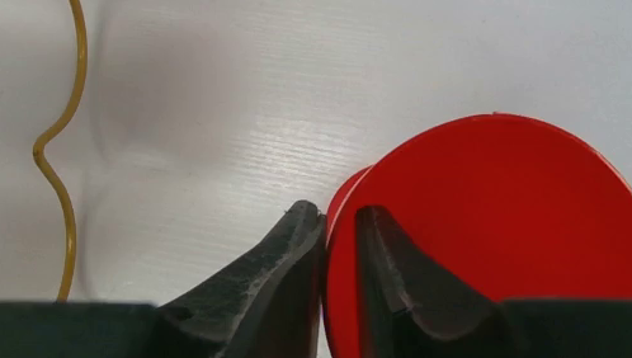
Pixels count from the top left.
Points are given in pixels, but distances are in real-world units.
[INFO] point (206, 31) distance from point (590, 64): 21.5 centimeters
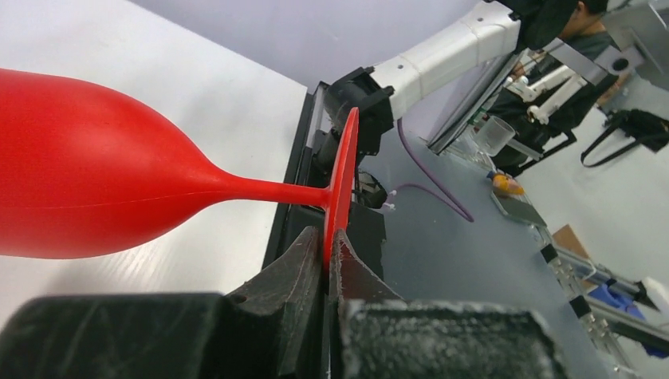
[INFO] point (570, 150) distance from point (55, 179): 308.6 centimeters
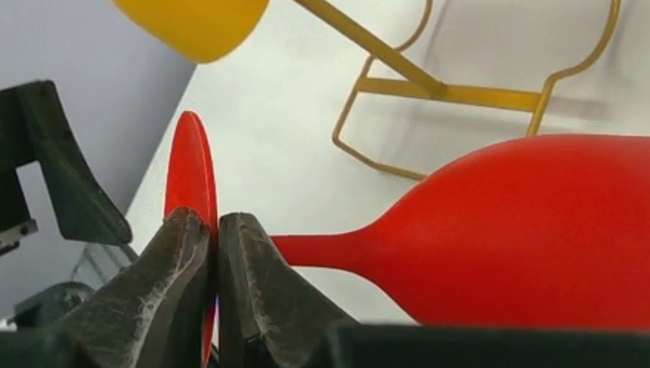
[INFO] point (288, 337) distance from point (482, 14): 44.9 centimeters
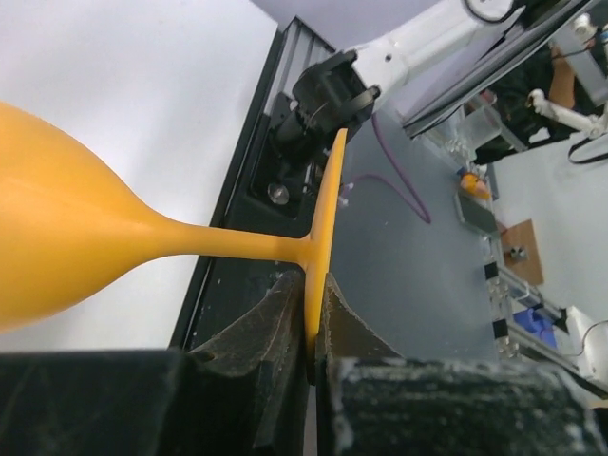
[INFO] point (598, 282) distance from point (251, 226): 230.5 centimeters
